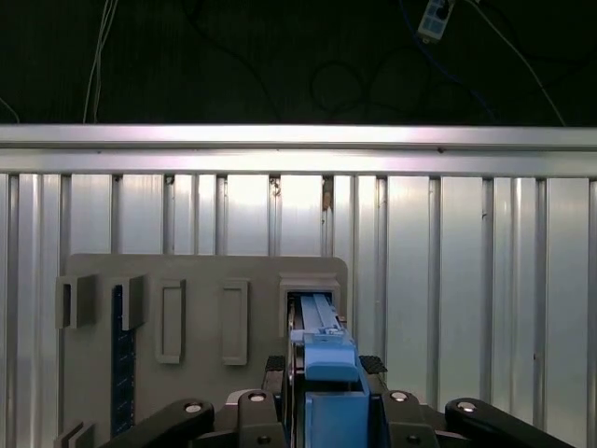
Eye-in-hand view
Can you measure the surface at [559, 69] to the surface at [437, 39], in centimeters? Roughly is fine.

38 centimeters

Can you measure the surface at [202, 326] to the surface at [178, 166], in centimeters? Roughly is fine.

12 centimeters

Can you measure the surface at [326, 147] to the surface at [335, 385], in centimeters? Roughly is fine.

20 centimeters

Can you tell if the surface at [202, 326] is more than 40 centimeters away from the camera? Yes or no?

no

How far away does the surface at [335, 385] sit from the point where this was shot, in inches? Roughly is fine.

5 inches

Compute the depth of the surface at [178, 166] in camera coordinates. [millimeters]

279 millimeters

